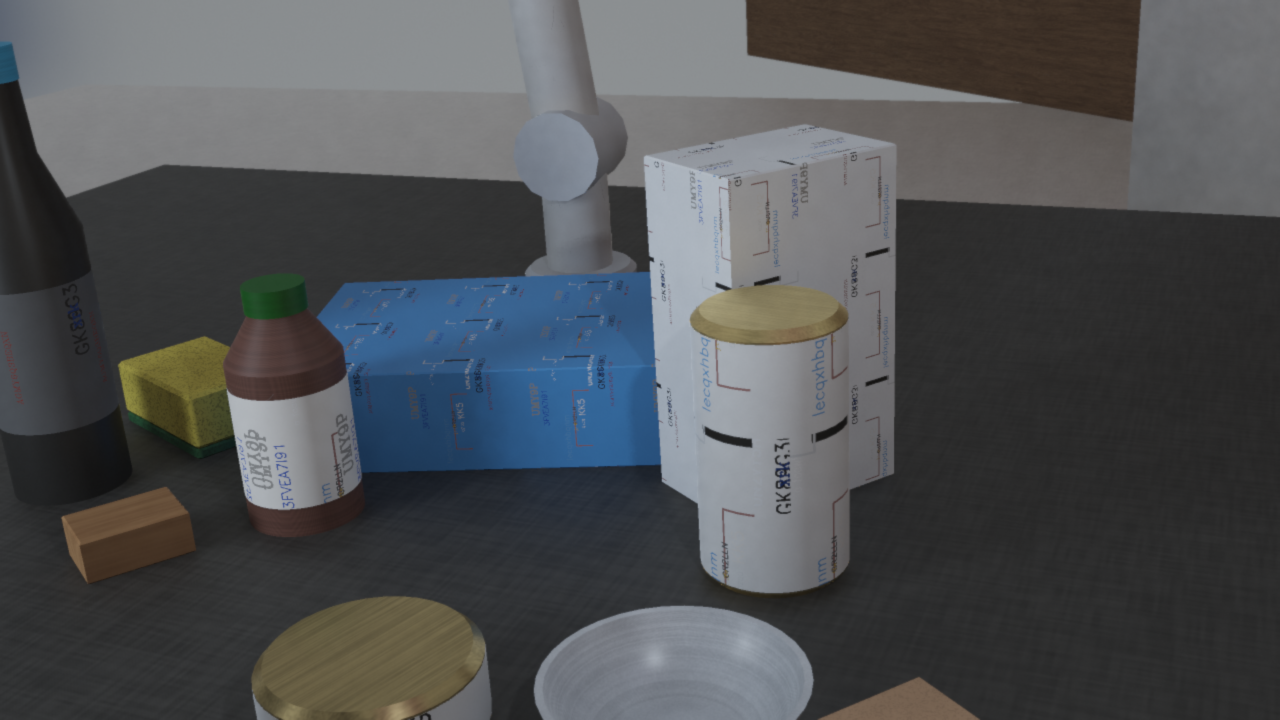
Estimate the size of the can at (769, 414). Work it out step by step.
True size ~ 13.3 cm
Edge pixels: (769, 285), (770, 597)
Size in the image = sqrt((770 - 769)**2 + (597 - 285)**2) = 312 px
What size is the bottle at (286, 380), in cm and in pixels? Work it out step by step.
True size ~ 12.6 cm
Edge pixels: (269, 275), (312, 534)
Size in the image = sqrt((312 - 269)**2 + (534 - 275)**2) = 263 px
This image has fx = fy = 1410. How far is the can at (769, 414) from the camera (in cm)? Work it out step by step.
Depth = focal length * true size / size in the image = 1410 * 13.3 / 312 = 60.1 cm
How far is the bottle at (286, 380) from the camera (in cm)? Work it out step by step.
Depth = focal length * true size / size in the image = 1410 * 12.6 / 263 = 67.6 cm
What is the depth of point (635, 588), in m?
0.62
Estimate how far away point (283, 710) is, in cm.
48.8
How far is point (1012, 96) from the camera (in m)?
4.84
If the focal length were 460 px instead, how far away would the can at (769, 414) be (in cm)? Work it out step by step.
Depth = focal length * true size / size in the image = 460 * 13.3 / 312 = 19.6 cm
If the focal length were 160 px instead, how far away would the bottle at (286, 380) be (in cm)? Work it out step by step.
Depth = focal length * true size / size in the image = 160 * 12.6 / 263 = 7.7 cm
